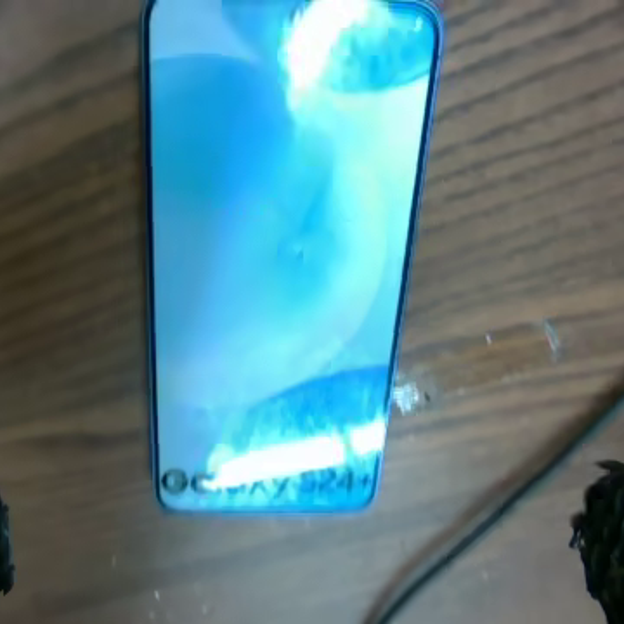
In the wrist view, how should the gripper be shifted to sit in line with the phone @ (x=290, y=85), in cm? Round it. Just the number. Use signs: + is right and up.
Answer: [+0, +6]
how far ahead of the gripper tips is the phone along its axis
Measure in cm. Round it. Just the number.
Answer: 8
